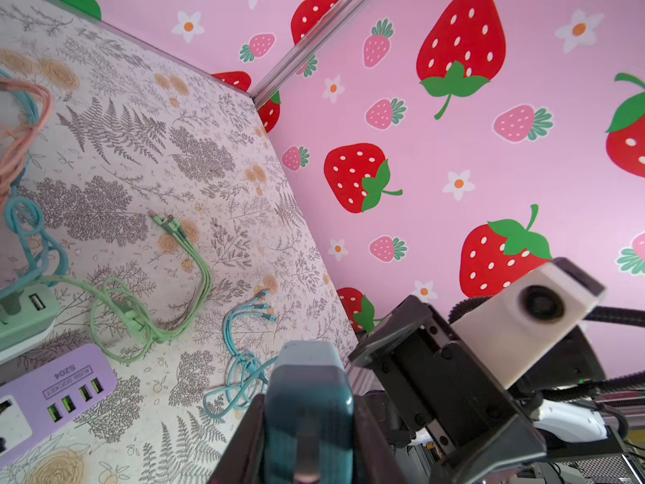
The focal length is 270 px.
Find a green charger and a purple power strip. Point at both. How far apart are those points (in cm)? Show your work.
Green charger: at (2, 325), depth ≈ 18.1 cm
Purple power strip: at (12, 417), depth ≈ 20.0 cm
Gap across the image ≈ 7.1 cm
Depth gap = 20.0 − 18.1 = 1.9 cm
Total distance = √(gap across the image² + depth gap²) = √(7.1² + 1.9²) = 7.3 cm
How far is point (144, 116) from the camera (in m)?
0.438
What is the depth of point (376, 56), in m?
0.656
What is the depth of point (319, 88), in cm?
73.7
